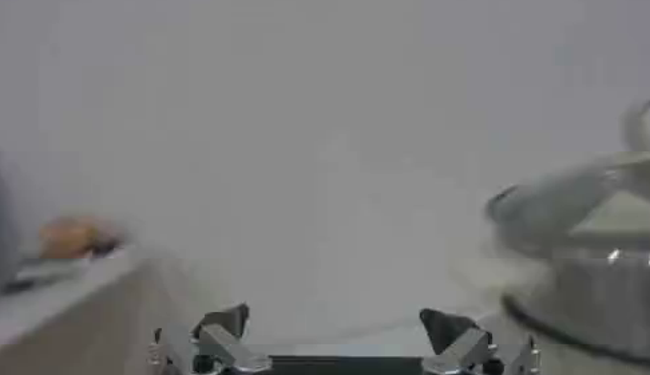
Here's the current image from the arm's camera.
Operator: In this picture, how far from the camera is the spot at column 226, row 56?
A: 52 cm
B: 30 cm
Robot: A
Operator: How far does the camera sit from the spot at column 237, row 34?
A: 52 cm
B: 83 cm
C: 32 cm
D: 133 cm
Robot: A
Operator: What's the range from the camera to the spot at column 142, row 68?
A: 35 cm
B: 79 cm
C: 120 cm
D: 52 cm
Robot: D
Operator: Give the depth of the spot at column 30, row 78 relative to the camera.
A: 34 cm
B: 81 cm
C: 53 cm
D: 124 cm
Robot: C
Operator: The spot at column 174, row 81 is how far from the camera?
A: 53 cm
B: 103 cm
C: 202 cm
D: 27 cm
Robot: A
